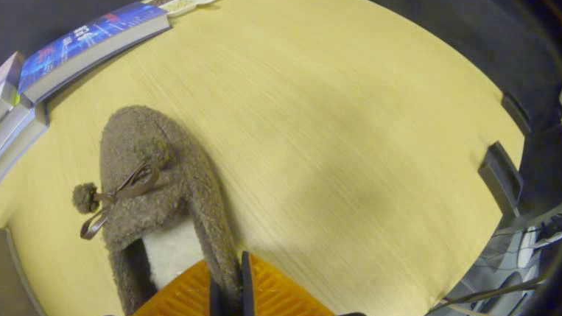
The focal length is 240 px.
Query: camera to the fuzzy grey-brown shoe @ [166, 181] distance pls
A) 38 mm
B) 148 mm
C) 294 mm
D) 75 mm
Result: B
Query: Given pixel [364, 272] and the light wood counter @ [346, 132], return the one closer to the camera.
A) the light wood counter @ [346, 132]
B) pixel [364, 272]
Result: B
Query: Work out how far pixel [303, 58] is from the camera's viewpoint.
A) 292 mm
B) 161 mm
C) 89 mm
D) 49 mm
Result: A
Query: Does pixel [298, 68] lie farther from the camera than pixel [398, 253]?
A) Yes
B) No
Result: A
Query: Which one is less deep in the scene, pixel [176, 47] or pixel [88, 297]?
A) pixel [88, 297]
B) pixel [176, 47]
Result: A
